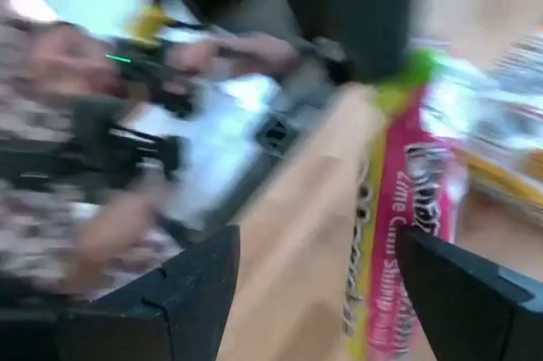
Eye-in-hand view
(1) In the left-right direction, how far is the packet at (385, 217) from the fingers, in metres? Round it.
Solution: 0.02 metres to the right, roughly.
